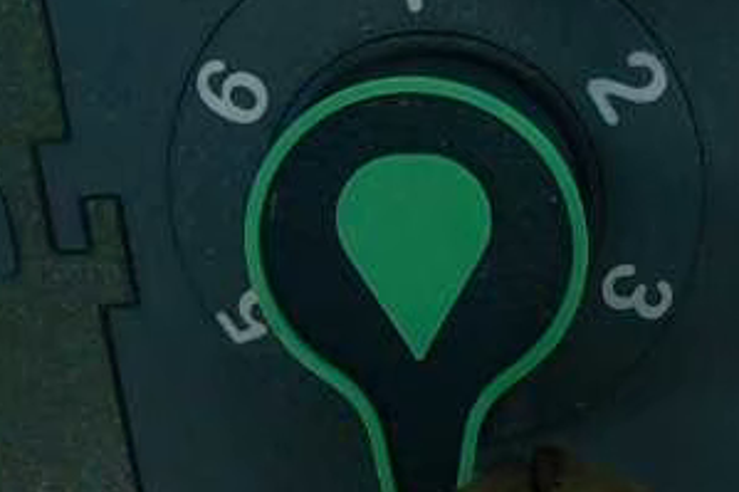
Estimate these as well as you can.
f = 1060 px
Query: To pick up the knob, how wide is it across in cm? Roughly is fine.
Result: 4 cm wide.
